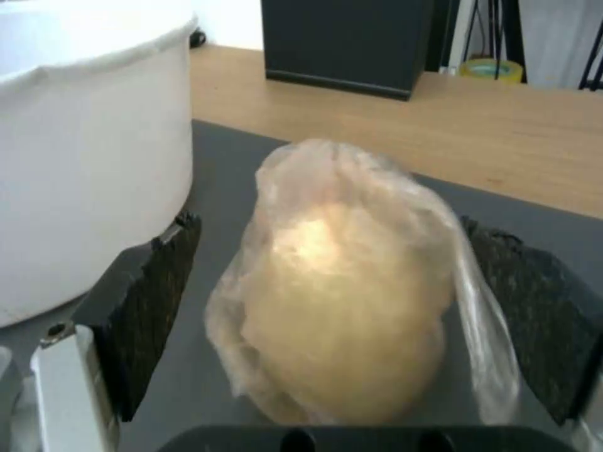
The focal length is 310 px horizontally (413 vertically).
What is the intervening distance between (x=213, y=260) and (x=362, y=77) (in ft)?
0.955

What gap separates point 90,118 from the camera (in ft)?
0.455

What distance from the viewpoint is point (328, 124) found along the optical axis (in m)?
0.327

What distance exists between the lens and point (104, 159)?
0.153 meters

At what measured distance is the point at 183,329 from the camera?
149 mm

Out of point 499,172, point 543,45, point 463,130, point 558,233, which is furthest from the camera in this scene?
point 543,45

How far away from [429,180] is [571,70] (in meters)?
2.621

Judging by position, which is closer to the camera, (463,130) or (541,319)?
(541,319)

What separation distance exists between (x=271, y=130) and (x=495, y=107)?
26.1cm

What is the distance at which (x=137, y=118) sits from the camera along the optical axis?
0.162 meters

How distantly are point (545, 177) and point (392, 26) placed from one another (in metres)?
0.200

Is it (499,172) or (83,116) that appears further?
(499,172)

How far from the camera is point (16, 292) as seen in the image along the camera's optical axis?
14.7 centimetres

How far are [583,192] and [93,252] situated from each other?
1.104 ft

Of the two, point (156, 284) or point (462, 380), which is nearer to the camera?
point (156, 284)

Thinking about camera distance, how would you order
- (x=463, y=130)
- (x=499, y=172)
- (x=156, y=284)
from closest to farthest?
(x=156, y=284)
(x=499, y=172)
(x=463, y=130)

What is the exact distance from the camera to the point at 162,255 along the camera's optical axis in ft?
0.319

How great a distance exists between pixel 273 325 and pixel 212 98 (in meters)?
0.345

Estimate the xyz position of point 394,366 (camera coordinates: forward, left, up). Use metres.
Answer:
(0.099, -0.030, -0.034)

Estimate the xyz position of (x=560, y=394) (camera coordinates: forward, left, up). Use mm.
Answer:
(78, -67, -32)

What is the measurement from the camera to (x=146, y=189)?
18.3 centimetres

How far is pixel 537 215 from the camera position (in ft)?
0.694

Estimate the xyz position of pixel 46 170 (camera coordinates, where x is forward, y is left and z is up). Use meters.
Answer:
(0.137, 0.115, 0.019)
